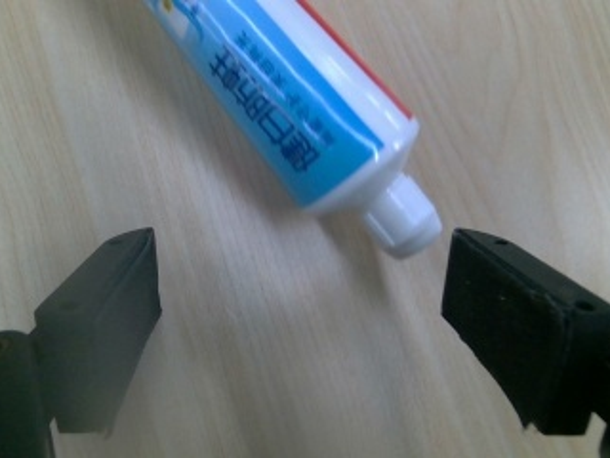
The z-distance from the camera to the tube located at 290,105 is 9.1 cm.
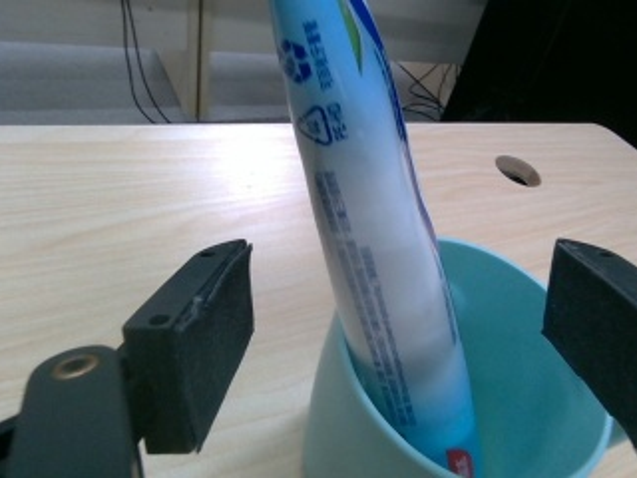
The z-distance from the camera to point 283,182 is 32.3 cm.
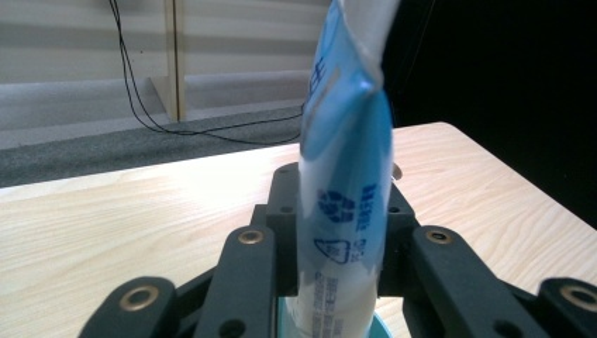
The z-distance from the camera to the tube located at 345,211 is 5.9 cm.
